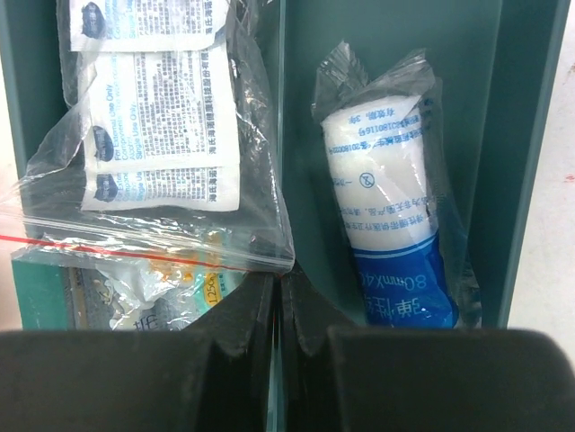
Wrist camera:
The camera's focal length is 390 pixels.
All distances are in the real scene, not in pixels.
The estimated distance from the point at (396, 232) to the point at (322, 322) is 6.3 centimeters.
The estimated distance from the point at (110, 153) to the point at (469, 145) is 15.9 centimeters.
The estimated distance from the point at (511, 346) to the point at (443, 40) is 17.8 centimeters.
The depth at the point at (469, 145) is 18.9 centimeters.
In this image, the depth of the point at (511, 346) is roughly 3.3 centimeters.
